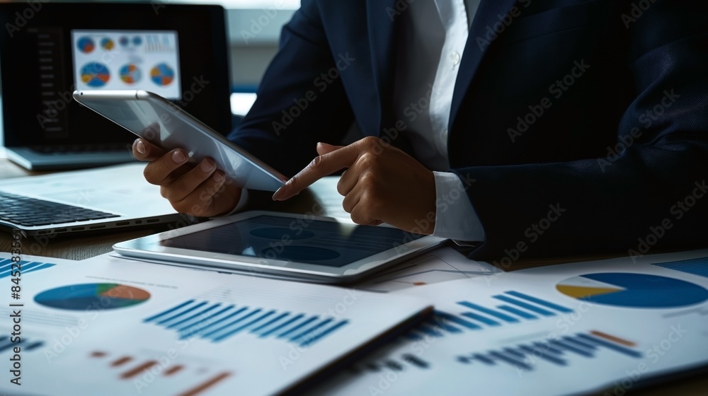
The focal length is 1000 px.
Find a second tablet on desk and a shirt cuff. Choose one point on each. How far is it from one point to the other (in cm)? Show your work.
Second tablet on desk: at (283, 245), depth ≈ 85.7 cm
Shirt cuff: at (455, 211), depth ≈ 86.0 cm
Offset in the image plane ≈ 15.1 cm
Depth offset = 86.0 - 85.7 = 0.3 cm
Straight-line distance = √(offset in the image plane² + depth offset²) = √(15.1² + 0.3²) = 15.1 cm
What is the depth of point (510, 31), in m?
1.066
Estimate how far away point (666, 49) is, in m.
0.954
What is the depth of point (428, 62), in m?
1.219
